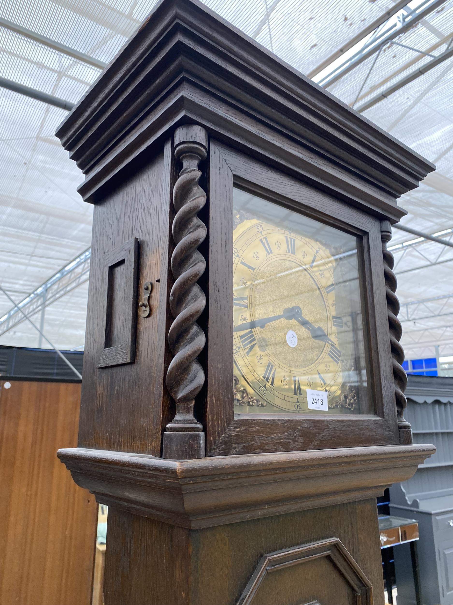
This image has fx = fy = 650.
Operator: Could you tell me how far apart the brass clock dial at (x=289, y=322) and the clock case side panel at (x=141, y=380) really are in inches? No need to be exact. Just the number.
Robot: 8
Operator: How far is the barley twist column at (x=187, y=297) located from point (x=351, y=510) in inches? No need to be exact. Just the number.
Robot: 16
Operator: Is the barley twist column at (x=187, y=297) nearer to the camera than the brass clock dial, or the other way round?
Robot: barley twist column
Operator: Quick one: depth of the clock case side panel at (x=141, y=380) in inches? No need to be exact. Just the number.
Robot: 29
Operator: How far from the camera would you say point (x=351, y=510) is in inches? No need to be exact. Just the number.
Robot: 34
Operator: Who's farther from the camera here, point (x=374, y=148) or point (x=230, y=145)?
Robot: point (x=374, y=148)
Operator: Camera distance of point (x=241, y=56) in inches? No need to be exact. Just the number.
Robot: 30
